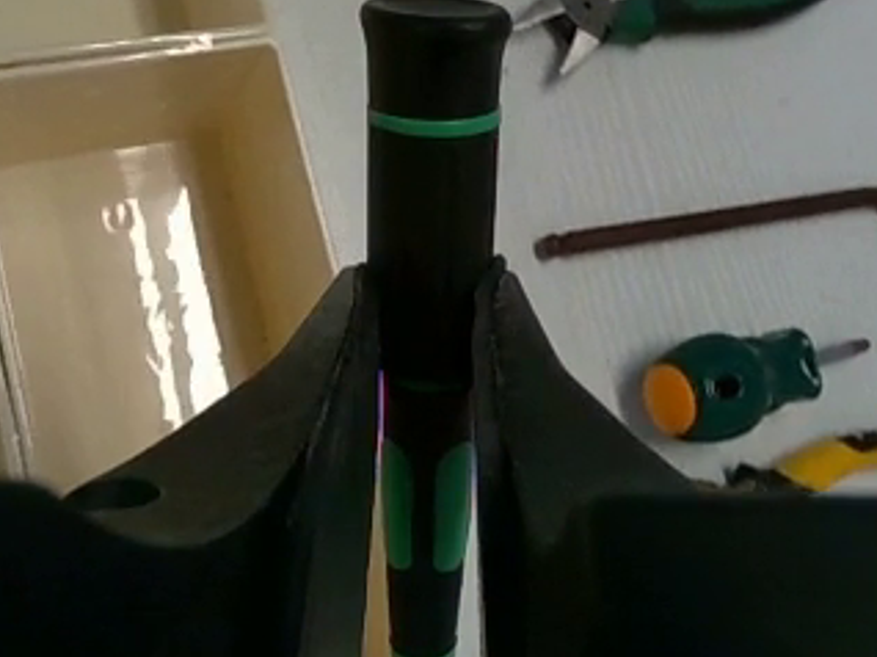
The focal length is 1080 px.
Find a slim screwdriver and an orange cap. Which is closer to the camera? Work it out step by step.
Slim screwdriver: at (434, 133), depth ≈ 12.6 cm
Orange cap: at (668, 398), depth ≈ 33.6 cm
Depths: 12.6 < 33.6
Closer: slim screwdriver
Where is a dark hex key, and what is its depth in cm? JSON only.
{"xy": [743, 219], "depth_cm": 38.8}
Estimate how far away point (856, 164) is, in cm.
41.8
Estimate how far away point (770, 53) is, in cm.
41.7
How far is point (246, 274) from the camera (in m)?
0.309
